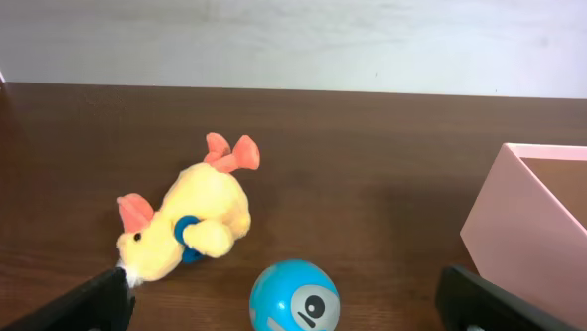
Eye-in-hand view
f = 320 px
- what depth is the surface at 383,265 at
Give it in m. Round it. Use a full sentence.
- The distance between the lens and the surface at 383,265 is 0.28 metres.
- Tell me the distance between the camera and the surface at 574,276. Give it in m. Round it. Use a full sentence.
- From the lens, the surface at 574,276 is about 0.19 metres away.
- Which is nearer to the camera, would you say: the surface at 200,318 or the surface at 4,79? Use a full sentence.
- Measured from the camera, the closer of the surface at 200,318 and the surface at 4,79 is the surface at 200,318.
- Report the depth value at the surface at 199,149. Give it in m. Round it. Use a full sentence.
- The estimated depth of the surface at 199,149 from the camera is 0.42 metres.
- How far does the camera sit from the surface at 291,45? Give it in m. Round it. Use a full sentence.
- Along the camera's viewing axis, the surface at 291,45 is 0.56 metres out.
